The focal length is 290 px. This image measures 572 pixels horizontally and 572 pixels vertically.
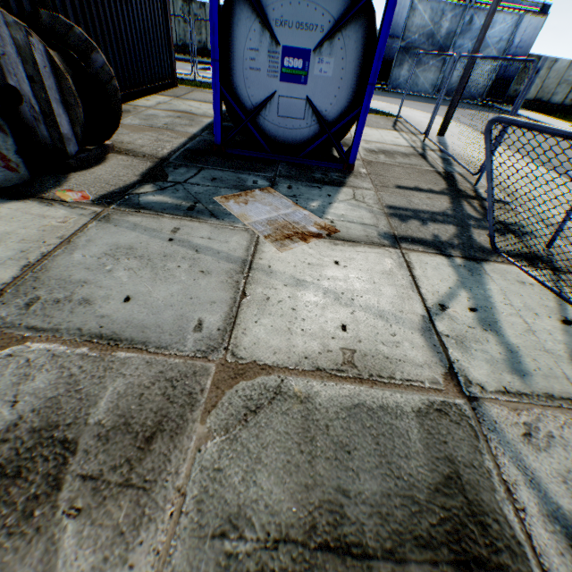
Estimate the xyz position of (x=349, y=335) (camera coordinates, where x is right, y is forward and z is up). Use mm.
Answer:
(566, 2535, -440)

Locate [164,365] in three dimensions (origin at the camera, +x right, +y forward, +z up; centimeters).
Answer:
(-89, 210, -58)

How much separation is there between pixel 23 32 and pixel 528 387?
21.3 feet

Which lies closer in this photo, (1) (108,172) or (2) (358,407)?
(2) (358,407)

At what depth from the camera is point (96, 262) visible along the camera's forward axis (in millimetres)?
2877

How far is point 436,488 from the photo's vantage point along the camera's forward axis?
170cm

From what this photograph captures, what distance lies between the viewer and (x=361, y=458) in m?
1.78

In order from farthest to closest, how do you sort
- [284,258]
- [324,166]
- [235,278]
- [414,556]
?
[324,166] → [284,258] → [235,278] → [414,556]

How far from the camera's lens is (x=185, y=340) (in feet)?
7.52

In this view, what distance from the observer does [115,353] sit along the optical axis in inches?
83.7

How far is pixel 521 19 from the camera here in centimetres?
2089

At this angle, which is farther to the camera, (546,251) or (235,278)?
(546,251)

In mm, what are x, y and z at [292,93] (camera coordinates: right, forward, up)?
(123, 5254, 3538)

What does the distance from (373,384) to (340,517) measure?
0.89 meters

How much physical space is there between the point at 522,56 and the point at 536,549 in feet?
108

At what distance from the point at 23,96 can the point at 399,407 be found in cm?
582

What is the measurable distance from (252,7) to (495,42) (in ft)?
91.0

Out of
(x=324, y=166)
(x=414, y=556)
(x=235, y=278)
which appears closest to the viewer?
(x=414, y=556)

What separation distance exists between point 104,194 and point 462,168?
312 inches

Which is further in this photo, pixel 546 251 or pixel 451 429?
pixel 546 251

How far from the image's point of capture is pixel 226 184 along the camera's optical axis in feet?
15.5

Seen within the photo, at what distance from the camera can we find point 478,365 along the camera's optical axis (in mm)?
2453

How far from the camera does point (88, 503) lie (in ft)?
4.79
